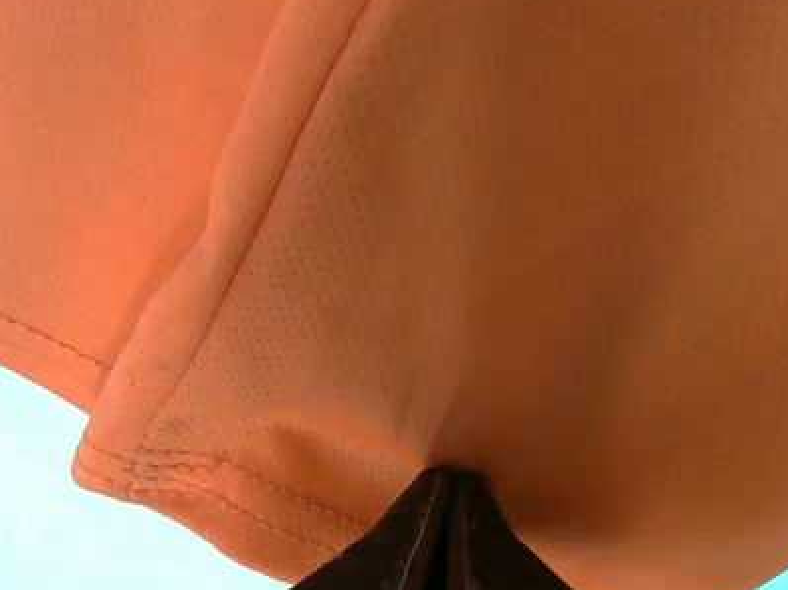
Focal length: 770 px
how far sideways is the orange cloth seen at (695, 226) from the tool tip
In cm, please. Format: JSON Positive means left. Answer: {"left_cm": -3.3}
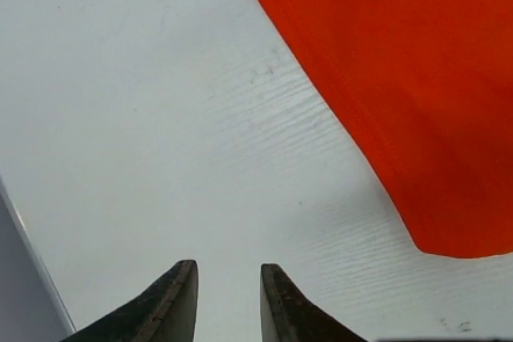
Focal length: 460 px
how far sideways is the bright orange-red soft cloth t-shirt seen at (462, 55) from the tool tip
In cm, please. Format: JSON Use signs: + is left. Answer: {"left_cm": -11.2}
